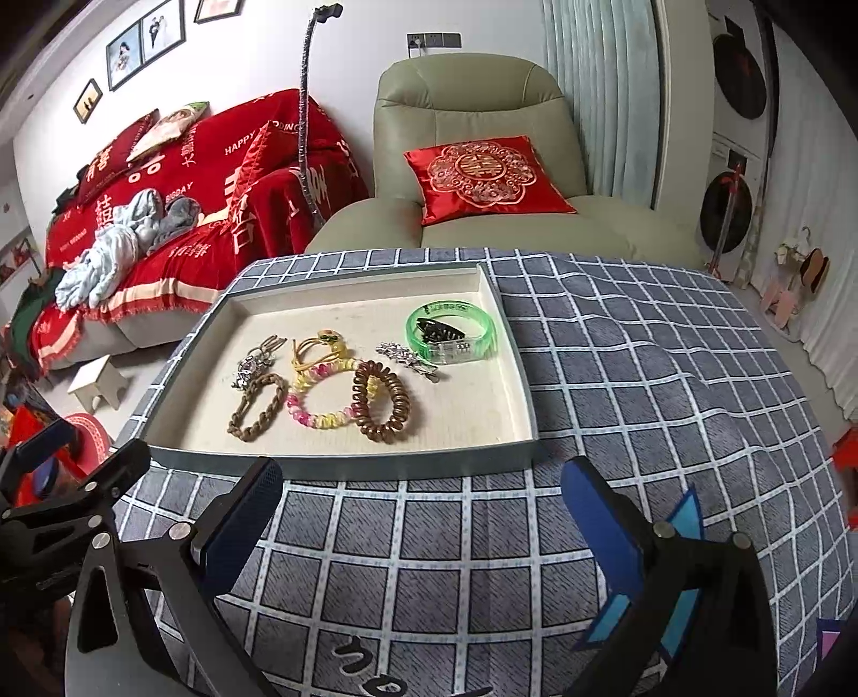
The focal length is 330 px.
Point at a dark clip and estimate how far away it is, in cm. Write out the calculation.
Location: (437, 328)
Edge pixels: (420, 330), (464, 334)
Size in pixels = √((464 - 420)² + (334 - 330)²) = 44 px
Physical size ≈ 3.7 cm
Distance from the camera = focal length × physical size / size in pixels = 330 × 3.7 / 44 = 27.8 cm
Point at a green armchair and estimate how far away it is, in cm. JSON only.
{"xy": [472, 102], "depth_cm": 88.9}
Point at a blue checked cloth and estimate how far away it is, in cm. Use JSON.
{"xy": [617, 376], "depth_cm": 24.1}
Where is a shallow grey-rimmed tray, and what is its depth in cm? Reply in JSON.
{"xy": [344, 472], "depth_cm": 18.7}
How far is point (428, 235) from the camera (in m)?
0.726
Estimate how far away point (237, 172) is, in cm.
112.3
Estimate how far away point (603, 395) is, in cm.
22.8
